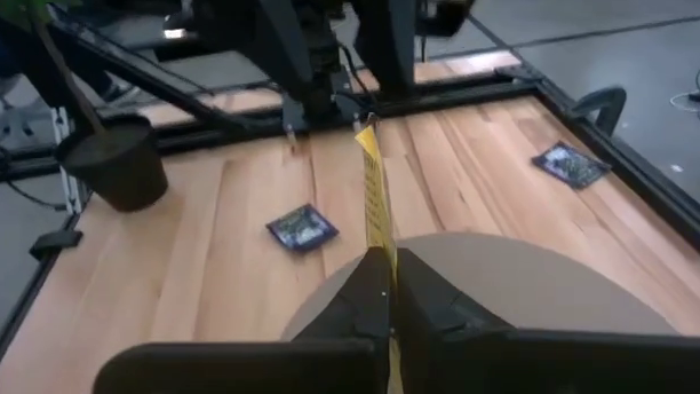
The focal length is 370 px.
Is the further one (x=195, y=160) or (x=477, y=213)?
(x=195, y=160)

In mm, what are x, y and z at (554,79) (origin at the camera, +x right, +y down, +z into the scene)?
(1303, -747, 2348)

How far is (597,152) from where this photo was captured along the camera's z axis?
1.638 feet

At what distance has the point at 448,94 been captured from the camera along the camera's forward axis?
0.634m

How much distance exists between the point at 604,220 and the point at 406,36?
1.311 feet

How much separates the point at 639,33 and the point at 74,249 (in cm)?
354.8

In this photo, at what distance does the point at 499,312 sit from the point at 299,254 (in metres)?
0.220

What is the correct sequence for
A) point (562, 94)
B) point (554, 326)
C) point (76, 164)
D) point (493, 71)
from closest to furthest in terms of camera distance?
point (554, 326) → point (76, 164) → point (562, 94) → point (493, 71)

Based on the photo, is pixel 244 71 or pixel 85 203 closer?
pixel 85 203

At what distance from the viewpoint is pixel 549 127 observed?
56.0 cm

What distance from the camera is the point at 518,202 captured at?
1.492ft

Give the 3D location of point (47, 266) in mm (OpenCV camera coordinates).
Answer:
(-375, 86, 455)

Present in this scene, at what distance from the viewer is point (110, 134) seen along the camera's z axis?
496 millimetres

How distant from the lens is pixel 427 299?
0.072 meters

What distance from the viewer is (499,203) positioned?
1.498 feet

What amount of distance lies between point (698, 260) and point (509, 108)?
33.1 cm

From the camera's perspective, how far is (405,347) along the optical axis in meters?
0.080

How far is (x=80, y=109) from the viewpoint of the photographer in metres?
0.489

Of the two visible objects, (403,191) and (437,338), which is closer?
(437,338)

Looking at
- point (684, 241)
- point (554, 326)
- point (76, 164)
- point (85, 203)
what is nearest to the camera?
point (554, 326)

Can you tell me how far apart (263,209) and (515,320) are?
32.3 cm

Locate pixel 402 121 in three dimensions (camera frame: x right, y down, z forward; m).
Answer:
(0.086, -0.123, 0.611)

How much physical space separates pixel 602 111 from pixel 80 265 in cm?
74.8
